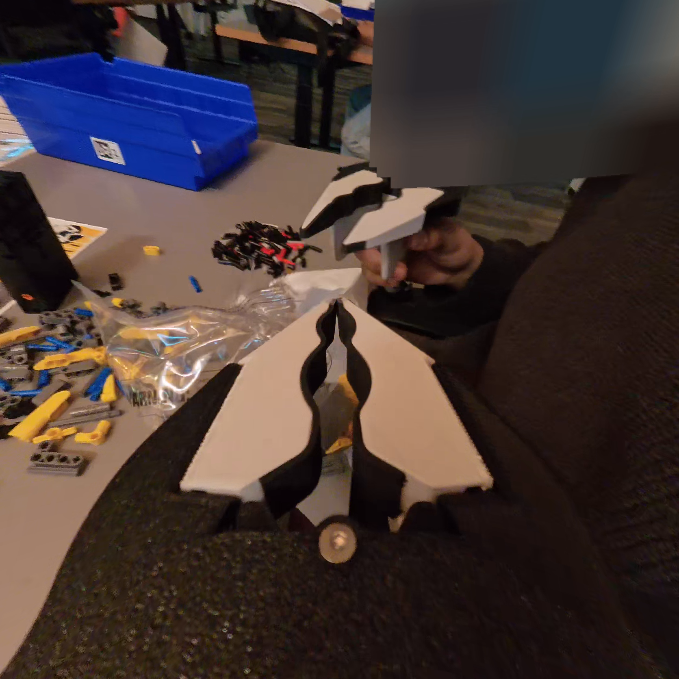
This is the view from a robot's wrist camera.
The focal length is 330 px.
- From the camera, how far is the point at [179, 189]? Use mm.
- 486mm from the camera.
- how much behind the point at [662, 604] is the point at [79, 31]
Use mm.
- Estimated 1549mm.
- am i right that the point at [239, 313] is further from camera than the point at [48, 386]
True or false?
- false
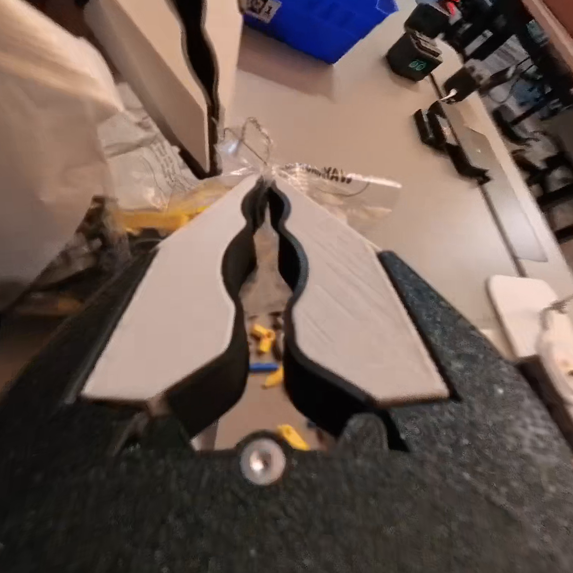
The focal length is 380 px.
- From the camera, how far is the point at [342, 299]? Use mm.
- 85mm from the camera.
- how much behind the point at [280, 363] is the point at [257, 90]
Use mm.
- Estimated 90mm.
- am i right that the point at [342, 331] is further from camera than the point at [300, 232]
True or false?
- false
